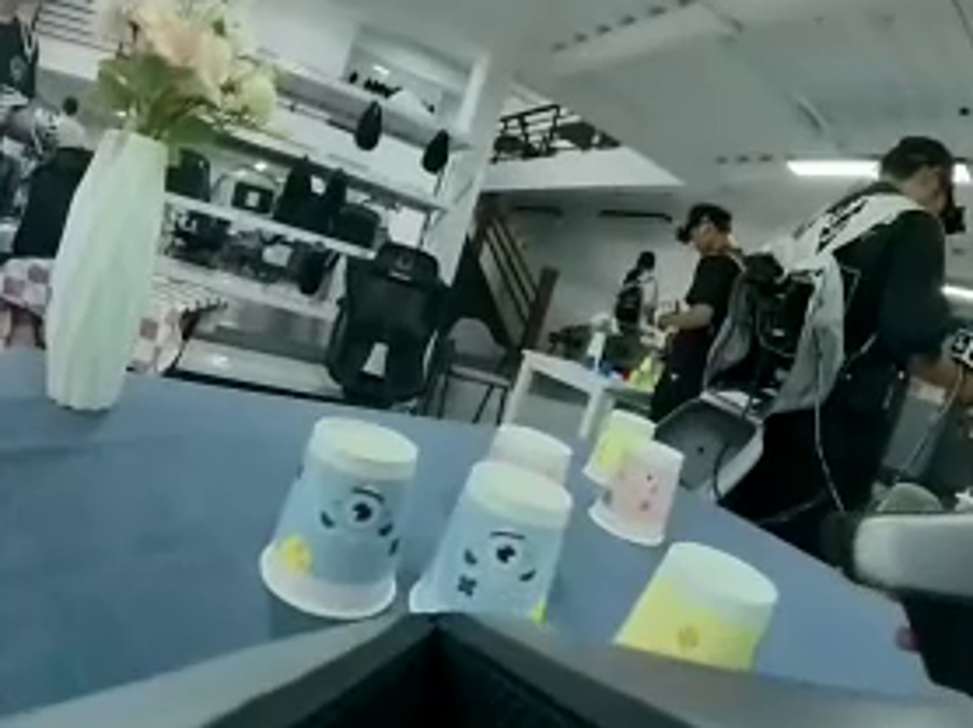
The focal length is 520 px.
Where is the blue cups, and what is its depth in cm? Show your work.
Position in the image: (344, 516)
Edge pixels: (281, 510), (399, 528)
Size in pixels = √((399 − 281)² + (528 − 510)²) = 119 px
Real size ≈ 5.9 cm
Distance from the camera = focal length × real size ÷ size in pixels = 520 × 5.9 ÷ 119 = 25.8 cm
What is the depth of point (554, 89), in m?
3.759
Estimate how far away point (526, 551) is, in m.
0.242
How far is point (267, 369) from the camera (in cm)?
305.7
